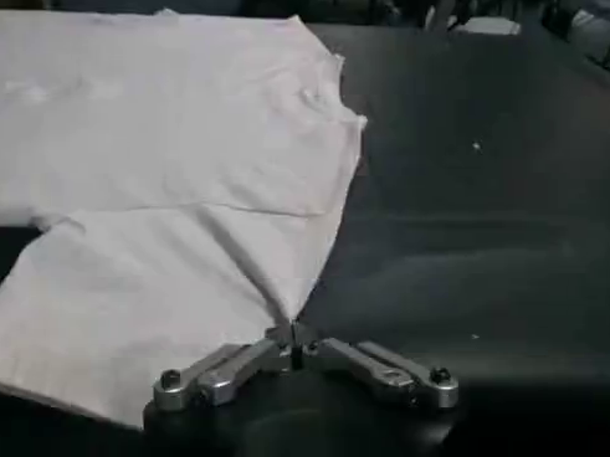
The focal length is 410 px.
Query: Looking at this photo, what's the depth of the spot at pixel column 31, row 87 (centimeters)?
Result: About 40.9 centimeters from the camera.
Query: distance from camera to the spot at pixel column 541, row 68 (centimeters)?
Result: 58.2 centimeters from the camera.
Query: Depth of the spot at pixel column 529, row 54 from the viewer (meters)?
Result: 0.621 meters, roughly.
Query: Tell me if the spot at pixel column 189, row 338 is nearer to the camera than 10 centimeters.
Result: no
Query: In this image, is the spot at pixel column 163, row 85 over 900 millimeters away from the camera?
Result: no
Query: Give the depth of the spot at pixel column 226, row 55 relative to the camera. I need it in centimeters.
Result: Somewhere near 51.1 centimeters.
